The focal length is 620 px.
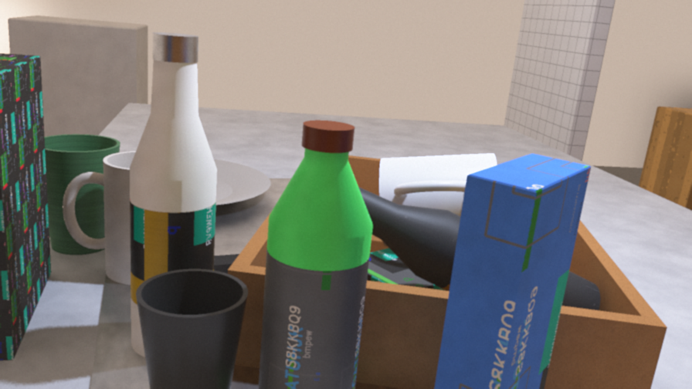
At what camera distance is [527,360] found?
1.163ft

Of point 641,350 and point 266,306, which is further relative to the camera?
point 641,350

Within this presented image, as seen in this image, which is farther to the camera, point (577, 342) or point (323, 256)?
point (577, 342)

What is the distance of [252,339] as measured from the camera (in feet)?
1.464

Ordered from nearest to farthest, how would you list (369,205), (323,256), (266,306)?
(323,256) < (266,306) < (369,205)

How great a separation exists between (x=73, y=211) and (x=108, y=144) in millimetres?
104

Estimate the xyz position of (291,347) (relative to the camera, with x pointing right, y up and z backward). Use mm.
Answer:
(-32, -91, -364)

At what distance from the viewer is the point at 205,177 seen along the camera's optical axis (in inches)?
16.77

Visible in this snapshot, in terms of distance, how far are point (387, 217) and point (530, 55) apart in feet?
5.408

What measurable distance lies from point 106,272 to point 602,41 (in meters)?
1.500

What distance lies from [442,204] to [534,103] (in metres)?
1.467

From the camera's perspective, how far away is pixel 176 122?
16.29 inches

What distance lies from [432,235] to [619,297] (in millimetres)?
148

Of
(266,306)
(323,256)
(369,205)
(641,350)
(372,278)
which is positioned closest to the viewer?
(323,256)

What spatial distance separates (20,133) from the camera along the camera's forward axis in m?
0.450

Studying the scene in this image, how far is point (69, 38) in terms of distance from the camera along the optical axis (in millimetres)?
1788

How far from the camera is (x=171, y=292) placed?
0.403 m

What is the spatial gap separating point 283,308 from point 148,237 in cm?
12.4

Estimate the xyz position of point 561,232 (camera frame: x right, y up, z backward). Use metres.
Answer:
(0.120, -0.021, -0.344)

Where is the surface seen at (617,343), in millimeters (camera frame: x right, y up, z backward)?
(184, -101, -417)

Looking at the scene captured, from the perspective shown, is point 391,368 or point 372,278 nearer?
point 391,368

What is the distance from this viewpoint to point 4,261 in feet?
1.361

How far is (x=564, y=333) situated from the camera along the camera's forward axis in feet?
1.374
